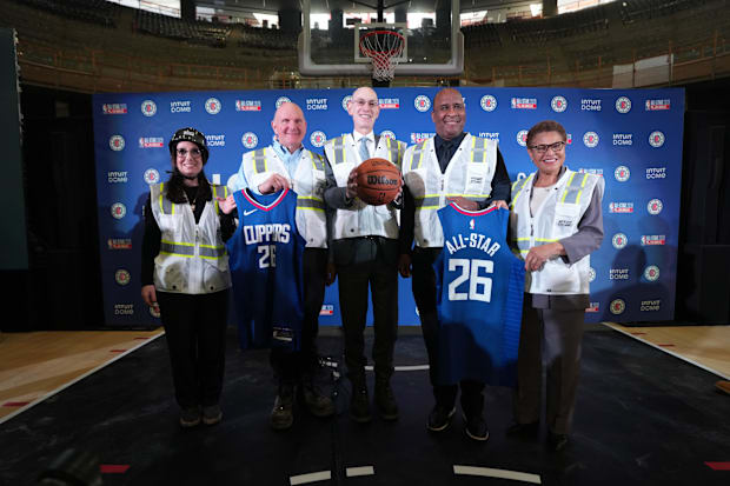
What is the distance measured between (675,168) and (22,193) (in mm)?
6404

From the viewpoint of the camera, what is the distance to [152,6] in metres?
15.5

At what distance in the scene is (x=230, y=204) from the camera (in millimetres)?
2402

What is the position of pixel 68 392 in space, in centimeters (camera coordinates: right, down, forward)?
(-225, 114, 305)

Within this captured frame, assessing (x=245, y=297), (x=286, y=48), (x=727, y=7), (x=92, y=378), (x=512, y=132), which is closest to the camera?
(x=245, y=297)

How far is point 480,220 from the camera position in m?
2.12

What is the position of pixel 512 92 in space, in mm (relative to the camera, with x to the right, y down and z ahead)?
(1627, -1659, 4414)

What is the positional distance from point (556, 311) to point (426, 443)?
1.04 metres

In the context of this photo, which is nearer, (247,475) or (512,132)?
(247,475)

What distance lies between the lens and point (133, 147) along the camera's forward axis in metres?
4.60

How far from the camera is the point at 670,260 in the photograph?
4609mm

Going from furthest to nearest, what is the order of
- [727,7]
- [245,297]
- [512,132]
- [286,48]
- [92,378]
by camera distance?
[286,48] → [727,7] → [512,132] → [92,378] → [245,297]

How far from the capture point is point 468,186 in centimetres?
230

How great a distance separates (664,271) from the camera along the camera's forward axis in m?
4.61

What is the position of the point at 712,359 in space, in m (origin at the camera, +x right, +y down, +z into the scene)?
(3.17, 1.06, 3.65)

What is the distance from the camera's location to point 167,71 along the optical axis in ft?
47.4

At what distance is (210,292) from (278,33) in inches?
655

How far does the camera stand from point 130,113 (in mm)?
4570

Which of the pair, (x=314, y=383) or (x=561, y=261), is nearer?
(x=561, y=261)

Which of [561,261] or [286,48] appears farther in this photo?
[286,48]

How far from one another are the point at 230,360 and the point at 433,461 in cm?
226

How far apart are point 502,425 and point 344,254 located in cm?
146

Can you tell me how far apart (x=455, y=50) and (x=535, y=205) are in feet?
13.1
